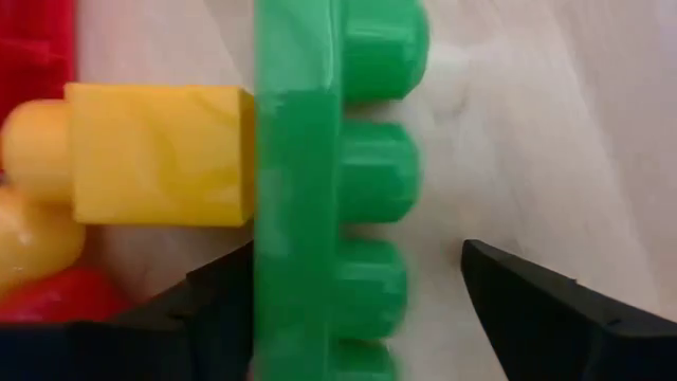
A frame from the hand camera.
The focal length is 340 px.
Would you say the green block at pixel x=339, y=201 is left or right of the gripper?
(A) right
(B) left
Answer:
B
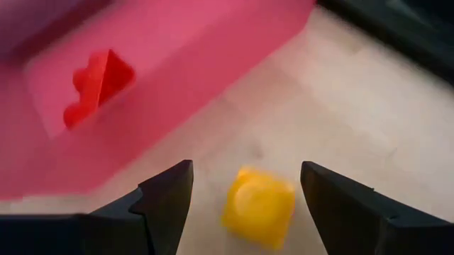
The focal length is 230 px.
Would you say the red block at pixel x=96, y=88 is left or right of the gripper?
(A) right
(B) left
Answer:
B
